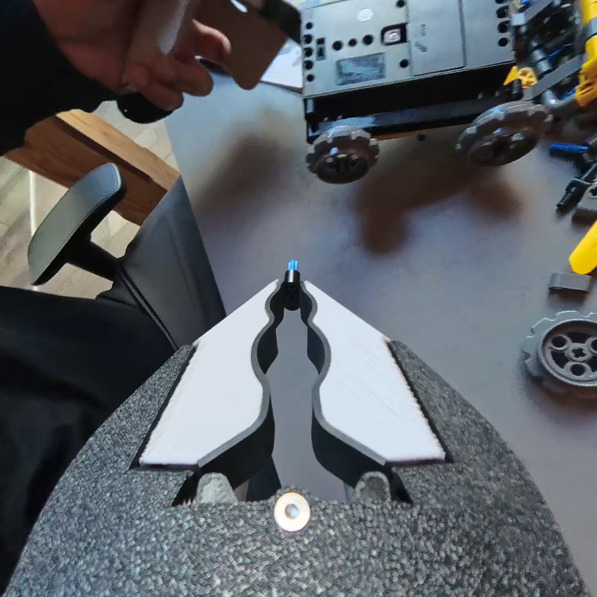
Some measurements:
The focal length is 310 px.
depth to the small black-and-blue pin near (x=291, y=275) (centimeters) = 14.5
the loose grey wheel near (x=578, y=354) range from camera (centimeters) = 14.3
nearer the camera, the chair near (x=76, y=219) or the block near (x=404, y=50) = block
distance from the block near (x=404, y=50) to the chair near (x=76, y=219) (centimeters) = 46.7
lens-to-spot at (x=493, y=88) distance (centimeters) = 16.7
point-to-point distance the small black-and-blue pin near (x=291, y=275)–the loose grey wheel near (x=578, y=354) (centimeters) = 13.8
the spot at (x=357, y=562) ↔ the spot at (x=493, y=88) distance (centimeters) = 21.4
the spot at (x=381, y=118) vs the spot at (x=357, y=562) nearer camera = spot at (x=357, y=562)
